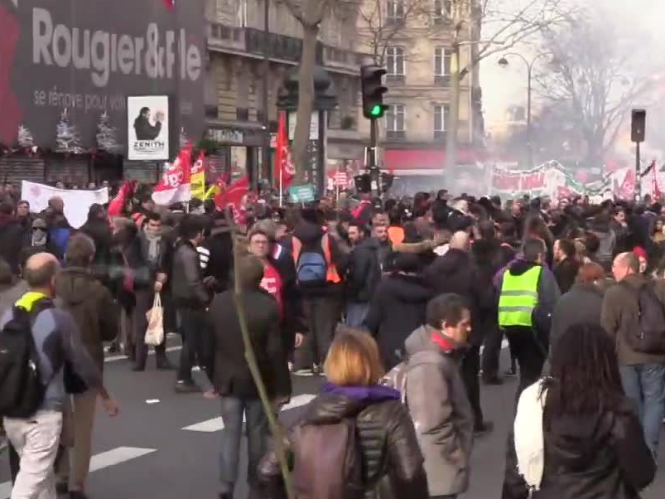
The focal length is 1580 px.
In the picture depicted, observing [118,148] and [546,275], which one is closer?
[546,275]

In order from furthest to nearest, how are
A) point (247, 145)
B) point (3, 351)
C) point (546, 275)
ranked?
point (247, 145) → point (546, 275) → point (3, 351)

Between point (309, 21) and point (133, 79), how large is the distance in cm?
552

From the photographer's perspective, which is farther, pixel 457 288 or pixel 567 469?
pixel 457 288

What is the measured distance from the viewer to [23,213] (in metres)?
21.2

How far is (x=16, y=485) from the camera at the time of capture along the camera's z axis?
7997 mm

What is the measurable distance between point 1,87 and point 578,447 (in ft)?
111

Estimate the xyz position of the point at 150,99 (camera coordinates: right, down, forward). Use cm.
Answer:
(-409, -338, 3560)

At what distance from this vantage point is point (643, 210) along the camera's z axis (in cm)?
2747

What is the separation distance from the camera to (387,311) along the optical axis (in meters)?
11.2

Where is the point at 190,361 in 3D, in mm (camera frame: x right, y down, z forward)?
(-1357, 1075, 15213)

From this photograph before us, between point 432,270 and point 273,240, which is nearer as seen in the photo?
point 432,270

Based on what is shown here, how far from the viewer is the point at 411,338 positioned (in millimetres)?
7658

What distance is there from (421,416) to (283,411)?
22.5 ft

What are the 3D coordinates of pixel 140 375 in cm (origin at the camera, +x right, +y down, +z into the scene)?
(-199, 130, 1644)

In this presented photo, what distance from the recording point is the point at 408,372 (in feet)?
23.0

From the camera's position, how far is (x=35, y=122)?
39324 millimetres

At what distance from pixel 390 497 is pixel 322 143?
21.2 m

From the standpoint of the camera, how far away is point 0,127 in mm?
37675

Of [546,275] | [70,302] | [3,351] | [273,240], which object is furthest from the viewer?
[273,240]

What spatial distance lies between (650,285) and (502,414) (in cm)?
360

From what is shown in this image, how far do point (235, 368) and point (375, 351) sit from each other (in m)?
4.14

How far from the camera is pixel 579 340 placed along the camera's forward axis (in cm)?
548
